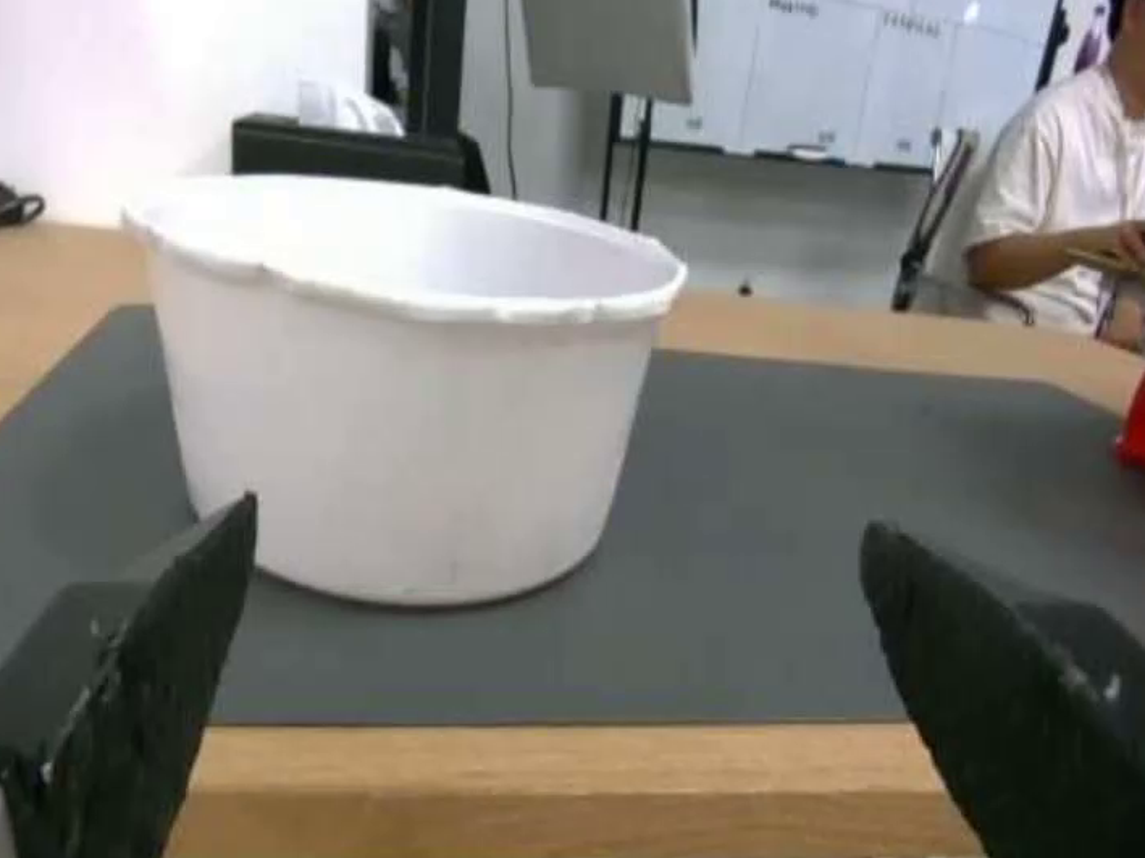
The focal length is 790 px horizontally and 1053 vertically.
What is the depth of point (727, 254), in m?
3.185
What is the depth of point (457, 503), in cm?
29.4
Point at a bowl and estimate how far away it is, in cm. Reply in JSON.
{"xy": [409, 398], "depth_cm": 26.8}
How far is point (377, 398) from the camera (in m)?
0.267
